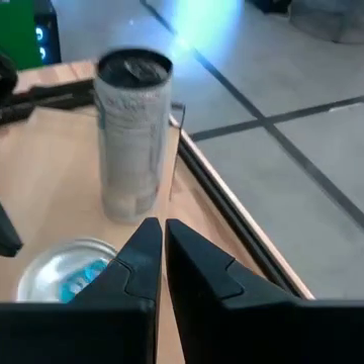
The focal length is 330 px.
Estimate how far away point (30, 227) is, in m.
0.32
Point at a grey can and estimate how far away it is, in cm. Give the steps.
Position in the image: (135, 132)
Edge pixels: (99, 134), (166, 137)
Apparent size = √((166 − 99)² + (137 − 134)²) = 67 px
Actual size ≈ 5.2 cm
Depth = focal length × actual size ÷ apparent size = 330 × 5.2 ÷ 67 = 25.6 cm
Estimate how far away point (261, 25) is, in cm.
306.9
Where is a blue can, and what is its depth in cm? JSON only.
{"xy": [60, 267], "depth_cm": 14.9}
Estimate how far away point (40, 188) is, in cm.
35.3
